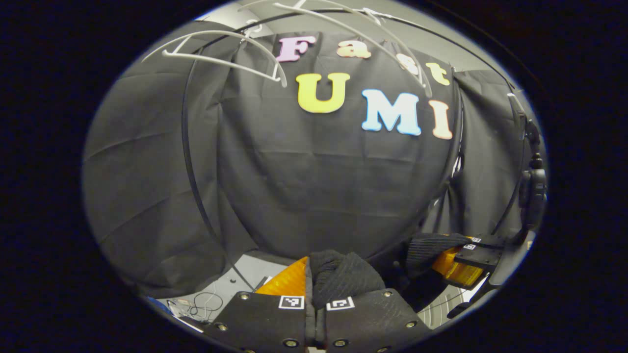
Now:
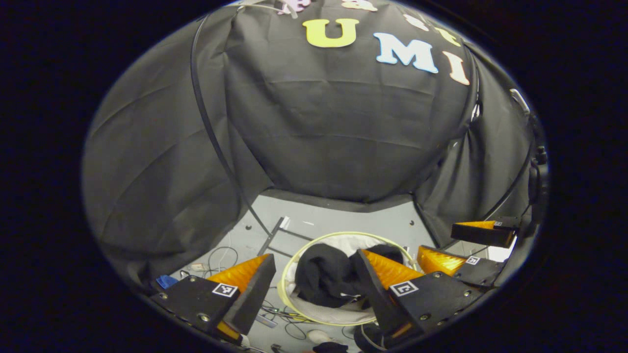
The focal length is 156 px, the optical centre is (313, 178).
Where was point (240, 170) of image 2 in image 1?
[226, 231]
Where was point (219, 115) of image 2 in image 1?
[209, 178]
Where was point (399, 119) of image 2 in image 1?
[379, 192]
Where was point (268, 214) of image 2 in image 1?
[251, 273]
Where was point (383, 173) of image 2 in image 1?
[364, 240]
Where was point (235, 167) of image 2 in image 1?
[221, 228]
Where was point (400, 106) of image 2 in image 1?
[380, 179]
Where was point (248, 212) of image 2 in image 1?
[232, 269]
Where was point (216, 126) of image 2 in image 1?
[206, 188]
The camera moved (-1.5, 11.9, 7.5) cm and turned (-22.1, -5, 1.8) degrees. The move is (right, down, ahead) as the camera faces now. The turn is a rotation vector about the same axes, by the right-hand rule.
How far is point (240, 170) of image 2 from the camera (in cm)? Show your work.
In image 1: (226, 231)
Lens distortion: too large to triangulate
Depth ≈ 101.2 cm
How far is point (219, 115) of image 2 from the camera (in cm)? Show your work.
In image 1: (209, 178)
Lens distortion: too large to triangulate
Depth ≈ 74.4 cm
